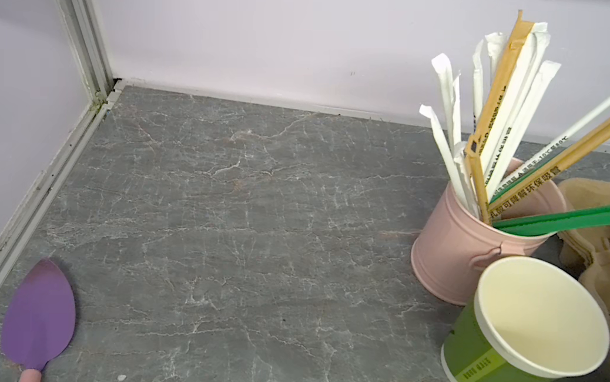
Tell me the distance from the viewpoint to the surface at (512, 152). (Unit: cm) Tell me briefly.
39.5 centimeters or so.
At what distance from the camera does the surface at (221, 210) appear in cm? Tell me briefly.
Approximately 47.8 centimeters.
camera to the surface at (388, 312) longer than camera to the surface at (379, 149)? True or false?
False.
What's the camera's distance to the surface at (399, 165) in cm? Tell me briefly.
Looks like 56.1 centimeters.
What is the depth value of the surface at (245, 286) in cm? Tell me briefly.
Close to 41.8 centimeters.
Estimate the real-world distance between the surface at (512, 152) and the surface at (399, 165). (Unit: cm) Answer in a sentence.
I get 17.7 centimeters.
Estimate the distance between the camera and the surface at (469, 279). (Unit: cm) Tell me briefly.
Approximately 40.1 centimeters.
